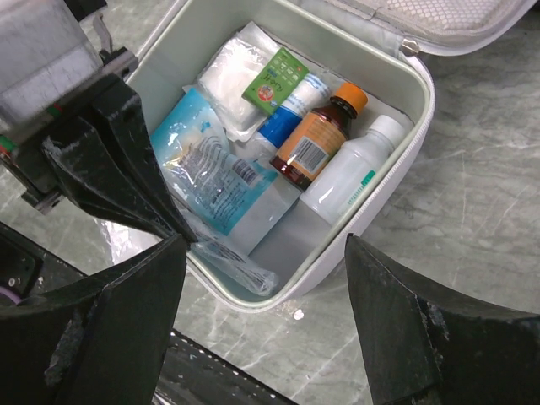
(1) Longest side of the green box at [283, 72] — how long in centimetres? Round it. Use a full sentence.
Solution: The object referred to as the green box at [283, 72] is roughly 6 cm long.
(2) What would you say the width of the green box at [283, 72] is in centimetres? Round it. Use a full sentence.
Solution: The width across the green box at [283, 72] works out to 3 cm.
(3) How far away from the viewer does the green box at [283, 72] sit in centimetres? Round it. Use a full sentence.
Solution: Looking through the camera, the green box at [283, 72] is about 32 cm away.
(4) How long would a straight line from the green box at [283, 72] to the orange cap at [349, 92] be in centimetres? Round it. Use a full sentence.
Solution: The green box at [283, 72] and the orange cap at [349, 92] sit about 7 cm from each other.
(5) Estimate how far from the lens the orange cap at [349, 92] is. I need it in centimetres. Round it. Use a full sentence.
Solution: In camera coordinates, the orange cap at [349, 92] has a depth of 29 cm.
